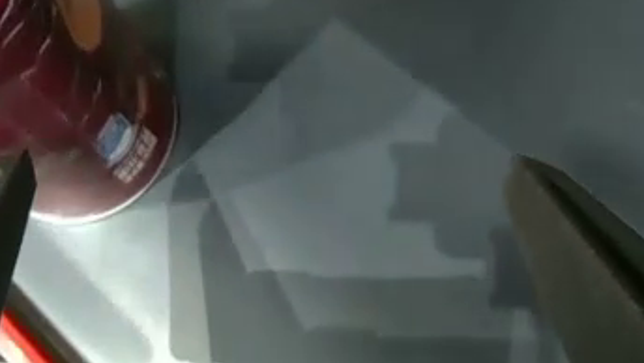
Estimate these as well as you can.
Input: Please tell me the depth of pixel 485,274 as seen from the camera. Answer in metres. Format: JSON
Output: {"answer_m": 0.210}
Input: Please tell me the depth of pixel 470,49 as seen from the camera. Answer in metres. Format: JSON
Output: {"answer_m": 0.232}
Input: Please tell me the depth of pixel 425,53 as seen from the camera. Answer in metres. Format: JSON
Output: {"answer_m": 0.231}
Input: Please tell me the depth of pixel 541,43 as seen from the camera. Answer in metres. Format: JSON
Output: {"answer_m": 0.233}
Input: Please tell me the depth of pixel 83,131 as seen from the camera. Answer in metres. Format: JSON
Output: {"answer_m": 0.150}
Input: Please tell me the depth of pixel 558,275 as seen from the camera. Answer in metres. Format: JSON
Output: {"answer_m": 0.112}
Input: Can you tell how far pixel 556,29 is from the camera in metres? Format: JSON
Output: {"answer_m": 0.235}
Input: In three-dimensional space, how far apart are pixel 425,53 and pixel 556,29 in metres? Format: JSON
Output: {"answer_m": 0.047}
